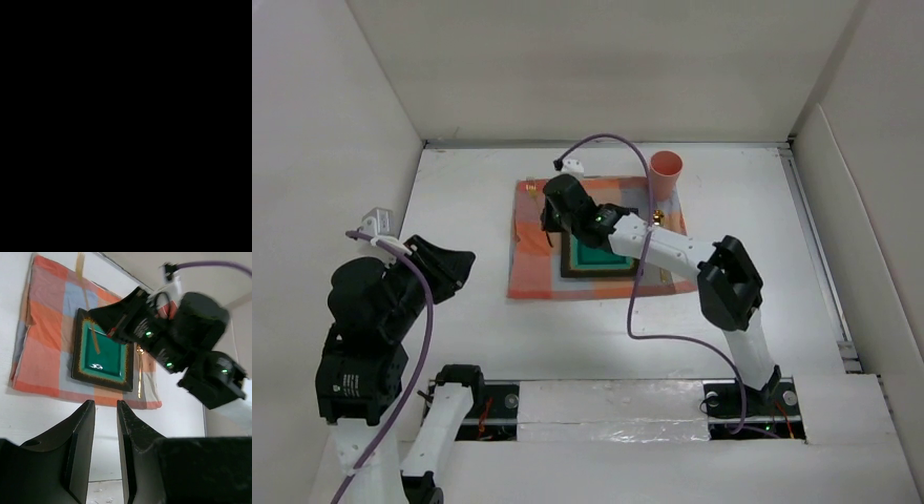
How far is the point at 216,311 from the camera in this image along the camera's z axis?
0.884 feet

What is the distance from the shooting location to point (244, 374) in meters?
0.335

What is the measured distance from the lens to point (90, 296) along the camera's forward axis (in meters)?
0.602

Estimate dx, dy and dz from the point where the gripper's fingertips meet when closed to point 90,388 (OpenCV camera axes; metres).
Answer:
(-0.079, 0.011, 0.400)

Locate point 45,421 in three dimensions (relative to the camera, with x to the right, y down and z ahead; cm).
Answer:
(-18.4, 9.9, 45.1)

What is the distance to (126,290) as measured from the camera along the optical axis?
2.450 ft

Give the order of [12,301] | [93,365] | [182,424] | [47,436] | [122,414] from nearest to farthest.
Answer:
1. [47,436]
2. [122,414]
3. [12,301]
4. [93,365]
5. [182,424]

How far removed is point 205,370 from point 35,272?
18.32 inches

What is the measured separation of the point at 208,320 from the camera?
0.262m

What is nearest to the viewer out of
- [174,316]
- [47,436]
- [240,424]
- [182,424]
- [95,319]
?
[47,436]

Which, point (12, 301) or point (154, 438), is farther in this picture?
point (12, 301)

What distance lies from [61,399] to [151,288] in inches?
25.20

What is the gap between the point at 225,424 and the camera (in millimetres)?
891

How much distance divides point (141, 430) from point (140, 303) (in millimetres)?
279

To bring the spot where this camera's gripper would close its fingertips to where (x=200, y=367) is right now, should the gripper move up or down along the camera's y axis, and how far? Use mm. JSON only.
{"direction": "up", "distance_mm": 33}

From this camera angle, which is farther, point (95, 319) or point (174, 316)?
point (95, 319)

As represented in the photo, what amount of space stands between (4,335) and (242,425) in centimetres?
49.3

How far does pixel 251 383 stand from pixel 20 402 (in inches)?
17.13

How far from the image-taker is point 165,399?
2.495ft

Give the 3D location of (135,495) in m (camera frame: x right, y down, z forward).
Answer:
(0.003, 0.039, 0.067)

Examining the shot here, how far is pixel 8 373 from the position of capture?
41.9 centimetres

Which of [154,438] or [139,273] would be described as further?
[139,273]

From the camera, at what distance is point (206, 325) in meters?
0.270

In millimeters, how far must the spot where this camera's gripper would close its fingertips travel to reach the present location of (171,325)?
194

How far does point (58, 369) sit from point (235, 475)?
0.502 meters

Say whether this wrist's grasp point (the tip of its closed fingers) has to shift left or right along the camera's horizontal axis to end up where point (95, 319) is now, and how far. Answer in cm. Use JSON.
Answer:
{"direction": "left", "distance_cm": 4.3}

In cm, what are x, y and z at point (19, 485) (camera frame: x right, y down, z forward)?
(-2.2, 2.2, 4.0)
